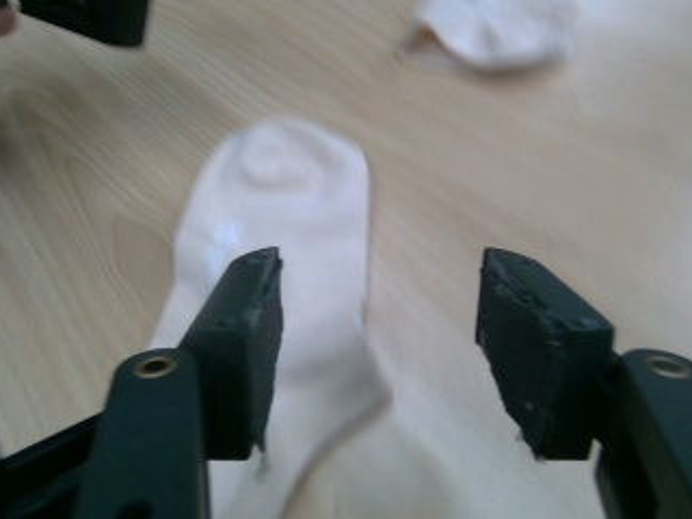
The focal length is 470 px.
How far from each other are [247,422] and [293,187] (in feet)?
0.528

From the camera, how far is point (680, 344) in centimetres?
16.5

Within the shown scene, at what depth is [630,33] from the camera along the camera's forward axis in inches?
11.25

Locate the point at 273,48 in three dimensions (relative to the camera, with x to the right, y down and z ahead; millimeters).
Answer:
(-46, -135, 299)

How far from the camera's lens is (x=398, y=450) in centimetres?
15.0

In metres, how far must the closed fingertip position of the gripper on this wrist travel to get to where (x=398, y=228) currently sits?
0.095

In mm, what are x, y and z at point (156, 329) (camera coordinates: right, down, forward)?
(-73, 27, 181)

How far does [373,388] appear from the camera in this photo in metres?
0.161

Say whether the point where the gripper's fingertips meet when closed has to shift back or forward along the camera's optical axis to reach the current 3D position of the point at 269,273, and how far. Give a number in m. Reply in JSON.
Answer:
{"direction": "back", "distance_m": 0.022}

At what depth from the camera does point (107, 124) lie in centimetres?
26.3

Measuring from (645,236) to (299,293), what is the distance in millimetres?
144

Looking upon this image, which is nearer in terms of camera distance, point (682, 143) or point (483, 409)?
point (483, 409)

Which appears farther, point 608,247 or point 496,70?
point 496,70

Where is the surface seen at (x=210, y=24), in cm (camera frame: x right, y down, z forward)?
(-9.4, -16.3, 32.4)

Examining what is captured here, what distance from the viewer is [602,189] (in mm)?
211

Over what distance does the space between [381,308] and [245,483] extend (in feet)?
0.252

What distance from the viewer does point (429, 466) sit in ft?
0.479

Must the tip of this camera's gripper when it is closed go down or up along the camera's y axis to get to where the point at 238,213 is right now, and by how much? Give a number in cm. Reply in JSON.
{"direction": "up", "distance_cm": 2.8}

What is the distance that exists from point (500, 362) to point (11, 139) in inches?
11.37

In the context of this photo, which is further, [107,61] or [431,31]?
[107,61]

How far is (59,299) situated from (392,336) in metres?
0.137

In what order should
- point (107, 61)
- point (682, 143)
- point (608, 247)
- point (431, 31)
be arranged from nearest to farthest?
point (608, 247) < point (682, 143) < point (431, 31) < point (107, 61)

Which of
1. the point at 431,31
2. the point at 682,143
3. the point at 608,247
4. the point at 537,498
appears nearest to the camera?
the point at 537,498

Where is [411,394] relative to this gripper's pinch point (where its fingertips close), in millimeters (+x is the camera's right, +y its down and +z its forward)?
(14, 40, 48)

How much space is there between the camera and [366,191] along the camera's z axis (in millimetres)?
218

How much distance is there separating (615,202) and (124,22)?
0.208 meters

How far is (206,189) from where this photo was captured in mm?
224
